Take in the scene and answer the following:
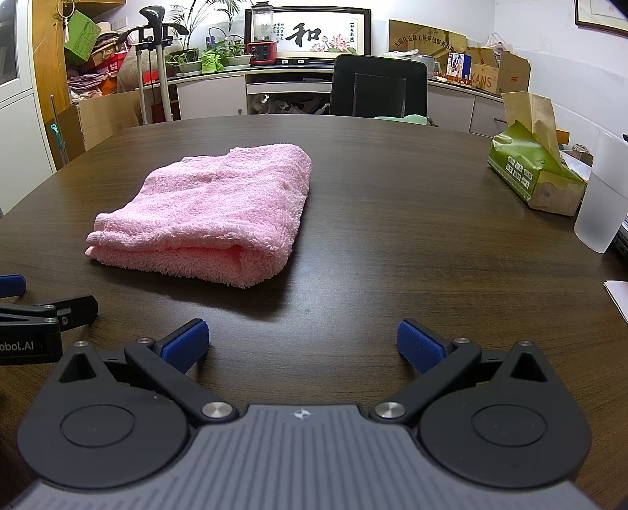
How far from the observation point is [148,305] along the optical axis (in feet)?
0.54

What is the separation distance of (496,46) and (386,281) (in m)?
1.90

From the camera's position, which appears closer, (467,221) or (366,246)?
(366,246)

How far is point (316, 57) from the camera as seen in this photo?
5.290 ft

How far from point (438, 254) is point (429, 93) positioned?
4.786ft

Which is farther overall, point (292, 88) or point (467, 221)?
point (292, 88)

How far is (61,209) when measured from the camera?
273mm

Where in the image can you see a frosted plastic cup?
(600, 204)

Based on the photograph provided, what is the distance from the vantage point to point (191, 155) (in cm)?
37.3

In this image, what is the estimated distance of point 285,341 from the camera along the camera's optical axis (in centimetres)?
14.9

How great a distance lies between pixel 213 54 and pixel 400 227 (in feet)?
5.24

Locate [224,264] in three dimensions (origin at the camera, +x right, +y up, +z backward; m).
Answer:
(-0.049, -0.004, -0.174)

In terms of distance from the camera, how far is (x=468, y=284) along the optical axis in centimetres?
18.0

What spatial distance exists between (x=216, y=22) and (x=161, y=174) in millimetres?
1963

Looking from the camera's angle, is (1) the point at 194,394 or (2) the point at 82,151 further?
(2) the point at 82,151

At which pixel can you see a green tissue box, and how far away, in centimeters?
[533, 172], 25.5 centimeters

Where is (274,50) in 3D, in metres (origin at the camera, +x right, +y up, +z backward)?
(-0.191, 1.283, -1.472)

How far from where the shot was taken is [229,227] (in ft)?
0.56

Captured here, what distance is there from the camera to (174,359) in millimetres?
94
